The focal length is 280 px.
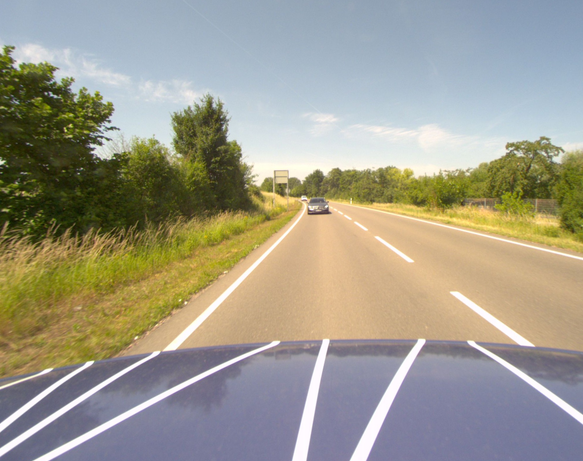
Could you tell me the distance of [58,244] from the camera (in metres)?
7.28

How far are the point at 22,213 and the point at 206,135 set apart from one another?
39.1ft

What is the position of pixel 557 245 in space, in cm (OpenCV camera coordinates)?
(767, 45, 733)

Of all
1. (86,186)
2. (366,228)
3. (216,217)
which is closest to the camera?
(86,186)

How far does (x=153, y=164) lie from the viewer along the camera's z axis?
11.9m

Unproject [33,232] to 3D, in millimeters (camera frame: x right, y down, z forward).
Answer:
(-5170, -25, 6517)

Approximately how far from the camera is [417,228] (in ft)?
40.1

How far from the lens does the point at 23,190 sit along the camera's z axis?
7209 mm

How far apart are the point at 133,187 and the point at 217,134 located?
8062mm

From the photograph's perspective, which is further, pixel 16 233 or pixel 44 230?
pixel 44 230

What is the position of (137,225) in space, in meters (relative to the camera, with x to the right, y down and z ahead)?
(-5.35, -0.26, 10.88)

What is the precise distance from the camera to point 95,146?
26.0ft

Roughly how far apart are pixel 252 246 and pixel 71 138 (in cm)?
565

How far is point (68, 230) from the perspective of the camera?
24.7 feet

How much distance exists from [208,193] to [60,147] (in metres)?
9.64

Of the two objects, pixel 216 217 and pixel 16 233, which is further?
pixel 216 217

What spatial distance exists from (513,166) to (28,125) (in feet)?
105

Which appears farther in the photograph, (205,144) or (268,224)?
(268,224)

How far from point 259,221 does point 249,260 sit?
9859mm

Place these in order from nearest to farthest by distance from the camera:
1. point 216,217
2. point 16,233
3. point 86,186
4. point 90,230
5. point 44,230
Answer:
point 16,233 → point 44,230 → point 90,230 → point 86,186 → point 216,217

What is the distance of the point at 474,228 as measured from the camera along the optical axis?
37.1 feet

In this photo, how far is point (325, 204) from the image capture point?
24225mm

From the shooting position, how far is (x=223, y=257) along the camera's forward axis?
8810 millimetres
